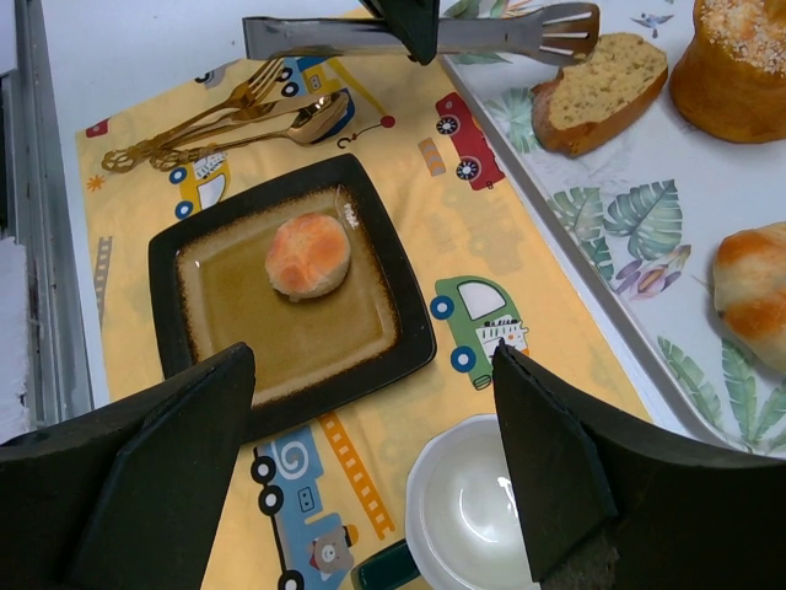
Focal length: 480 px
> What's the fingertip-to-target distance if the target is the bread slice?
~0.338 m.
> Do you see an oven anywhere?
No.
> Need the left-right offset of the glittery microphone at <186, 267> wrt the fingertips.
This image doesn't seem to have a glittery microphone in it.
